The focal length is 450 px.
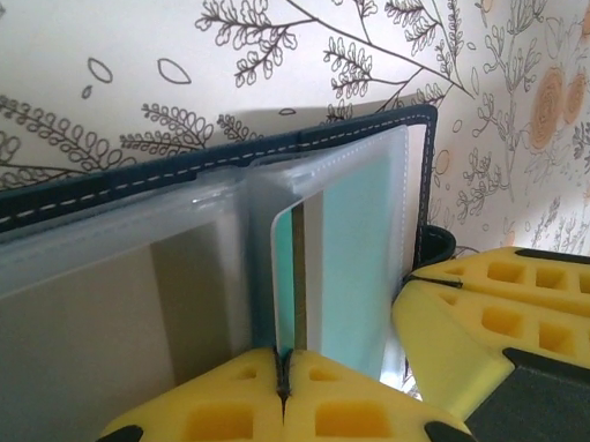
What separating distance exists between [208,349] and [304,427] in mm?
32

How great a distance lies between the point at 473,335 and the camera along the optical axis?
0.373ft

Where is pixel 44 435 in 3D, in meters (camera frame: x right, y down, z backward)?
(-0.039, 0.034, -0.069)

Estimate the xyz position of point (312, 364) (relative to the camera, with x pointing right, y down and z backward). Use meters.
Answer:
(0.003, 0.026, -0.084)

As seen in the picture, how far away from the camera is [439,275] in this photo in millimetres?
138

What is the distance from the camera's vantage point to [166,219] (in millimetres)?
76

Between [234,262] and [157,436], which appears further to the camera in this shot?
[234,262]

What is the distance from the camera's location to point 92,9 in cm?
6.6

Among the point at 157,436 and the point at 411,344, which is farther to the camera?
the point at 411,344

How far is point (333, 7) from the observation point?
0.331 ft

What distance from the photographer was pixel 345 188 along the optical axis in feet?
0.34

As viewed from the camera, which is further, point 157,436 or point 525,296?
point 525,296

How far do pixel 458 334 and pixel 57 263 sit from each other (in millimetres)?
95

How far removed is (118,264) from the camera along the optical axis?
0.07m

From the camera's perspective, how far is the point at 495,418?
113mm

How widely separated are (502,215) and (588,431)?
0.12m

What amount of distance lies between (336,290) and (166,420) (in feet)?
0.18

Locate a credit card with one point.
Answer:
[353, 267]
